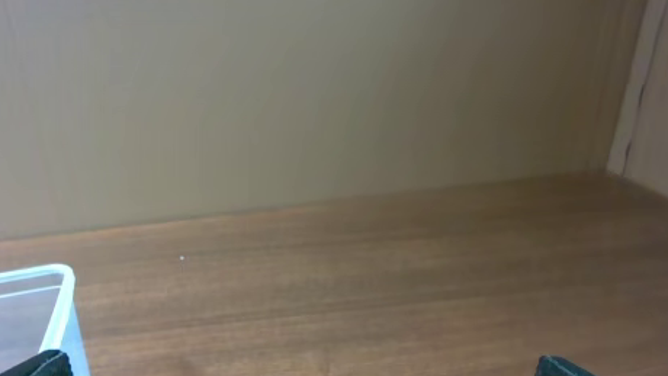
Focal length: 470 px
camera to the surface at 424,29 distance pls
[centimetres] Its depth is about 59.1 cm.
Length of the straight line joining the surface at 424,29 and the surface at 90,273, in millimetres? About 483 mm apart.
